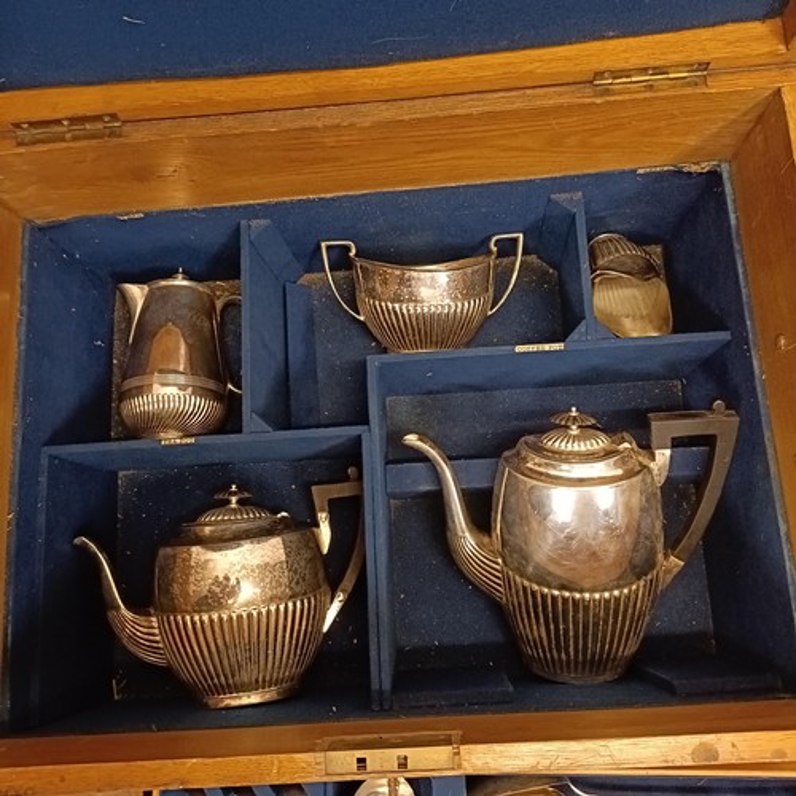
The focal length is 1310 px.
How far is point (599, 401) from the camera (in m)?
1.28
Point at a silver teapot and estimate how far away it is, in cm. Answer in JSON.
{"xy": [581, 535], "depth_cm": 107.6}
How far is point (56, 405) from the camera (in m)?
1.21
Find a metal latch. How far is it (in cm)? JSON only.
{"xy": [390, 753], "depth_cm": 95.0}
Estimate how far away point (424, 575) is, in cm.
124.6
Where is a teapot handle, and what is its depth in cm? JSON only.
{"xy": [715, 475], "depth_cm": 114.1}
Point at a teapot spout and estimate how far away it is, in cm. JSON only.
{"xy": [462, 526], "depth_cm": 113.8}
